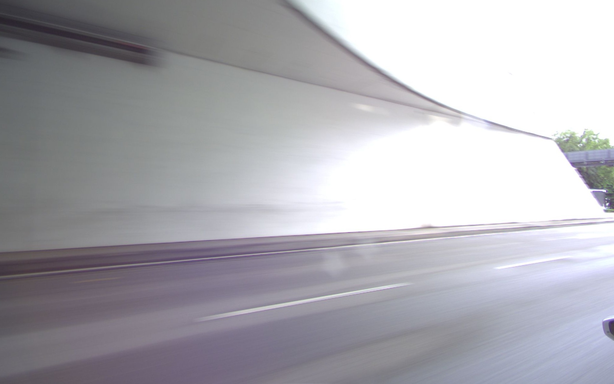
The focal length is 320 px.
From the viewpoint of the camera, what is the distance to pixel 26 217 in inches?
269

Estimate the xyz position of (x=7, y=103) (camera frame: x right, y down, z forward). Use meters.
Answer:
(-6.18, -1.76, 6.64)

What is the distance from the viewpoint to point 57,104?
7.06m

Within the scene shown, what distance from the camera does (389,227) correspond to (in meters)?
10.6

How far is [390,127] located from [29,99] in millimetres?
10756

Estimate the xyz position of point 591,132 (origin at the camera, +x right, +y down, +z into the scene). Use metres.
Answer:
(48.47, -9.75, 53.84)

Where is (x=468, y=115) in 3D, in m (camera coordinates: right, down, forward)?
(7.64, -3.47, 15.06)

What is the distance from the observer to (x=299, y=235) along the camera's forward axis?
8806 mm

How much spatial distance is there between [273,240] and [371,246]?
2567 millimetres

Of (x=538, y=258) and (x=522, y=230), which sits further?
(x=522, y=230)

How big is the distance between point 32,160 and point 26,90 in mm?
1430

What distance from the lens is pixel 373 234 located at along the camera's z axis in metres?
10.0

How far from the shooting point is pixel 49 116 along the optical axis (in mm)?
7018

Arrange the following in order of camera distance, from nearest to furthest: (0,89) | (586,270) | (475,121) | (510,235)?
(586,270)
(0,89)
(510,235)
(475,121)

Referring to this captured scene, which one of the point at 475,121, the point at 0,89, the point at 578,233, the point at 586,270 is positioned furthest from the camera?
the point at 475,121

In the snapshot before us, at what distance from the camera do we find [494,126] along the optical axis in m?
16.2

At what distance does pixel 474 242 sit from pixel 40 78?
11375 millimetres

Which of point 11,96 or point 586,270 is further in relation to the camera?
point 11,96

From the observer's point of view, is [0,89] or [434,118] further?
[434,118]

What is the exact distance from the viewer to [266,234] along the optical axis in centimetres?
842

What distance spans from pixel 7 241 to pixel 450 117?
1548cm

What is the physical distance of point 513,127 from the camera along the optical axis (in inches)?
679

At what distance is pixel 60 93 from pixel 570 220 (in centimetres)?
2302
